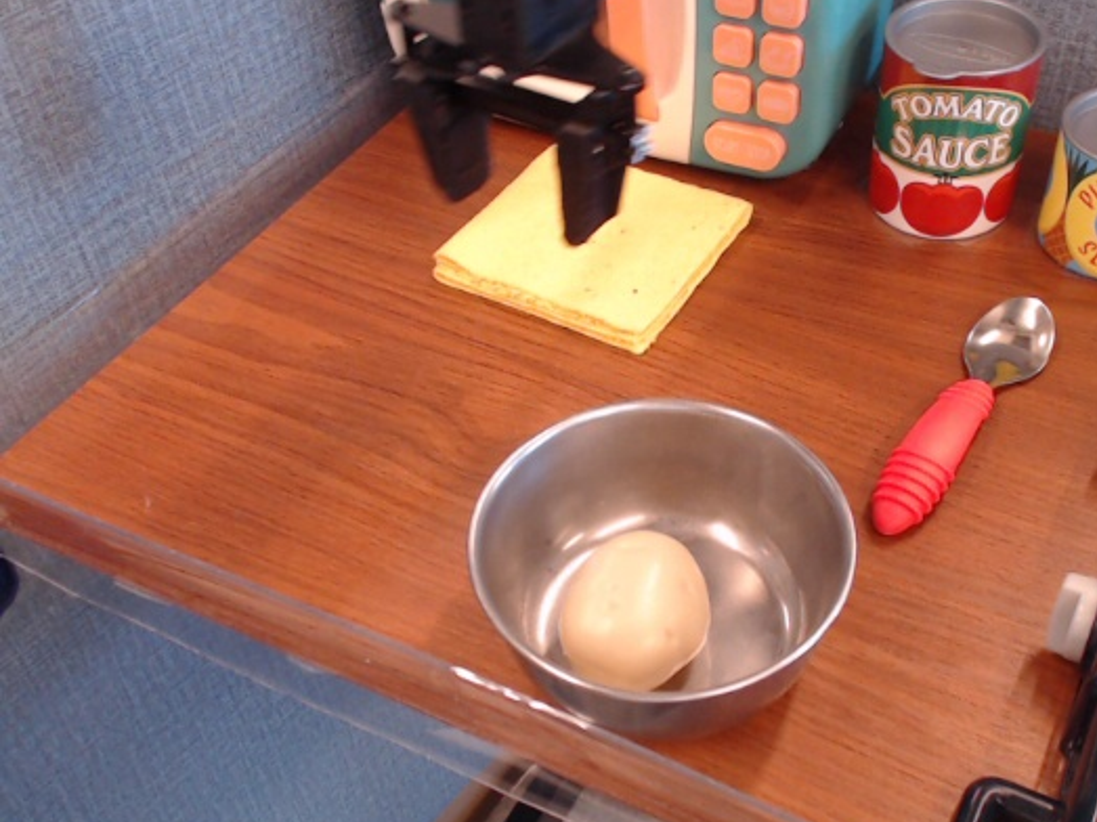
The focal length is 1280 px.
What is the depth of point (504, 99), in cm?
43.2
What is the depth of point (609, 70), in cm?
40.6
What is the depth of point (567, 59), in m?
0.411
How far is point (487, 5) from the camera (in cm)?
40.1
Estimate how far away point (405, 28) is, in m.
0.434
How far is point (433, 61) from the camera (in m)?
0.439
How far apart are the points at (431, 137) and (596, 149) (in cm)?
7.2
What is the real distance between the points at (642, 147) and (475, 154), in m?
0.081
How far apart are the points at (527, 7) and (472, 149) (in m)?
0.081
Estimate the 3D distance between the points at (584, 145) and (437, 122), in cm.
6.4
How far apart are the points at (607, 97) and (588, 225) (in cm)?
4.4
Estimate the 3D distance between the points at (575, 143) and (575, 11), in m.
0.045
